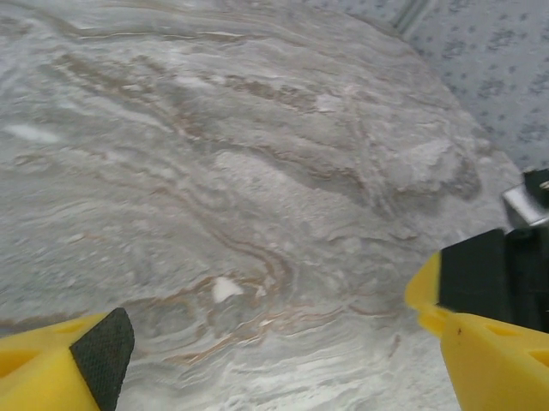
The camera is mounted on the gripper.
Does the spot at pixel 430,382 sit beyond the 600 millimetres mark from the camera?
No.
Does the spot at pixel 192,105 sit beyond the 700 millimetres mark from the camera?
No.
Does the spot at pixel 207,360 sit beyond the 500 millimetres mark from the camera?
No.
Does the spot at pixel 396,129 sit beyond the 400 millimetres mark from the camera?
Yes.
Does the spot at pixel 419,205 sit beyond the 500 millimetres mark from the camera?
No.
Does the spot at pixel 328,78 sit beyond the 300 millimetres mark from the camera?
Yes.
